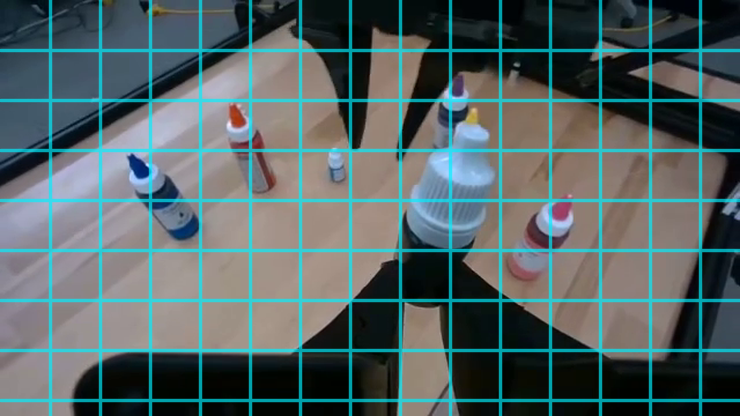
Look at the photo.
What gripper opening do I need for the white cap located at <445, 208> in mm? That'd be about 15 millimetres.
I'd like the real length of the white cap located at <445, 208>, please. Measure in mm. It measures roughly 28 millimetres.
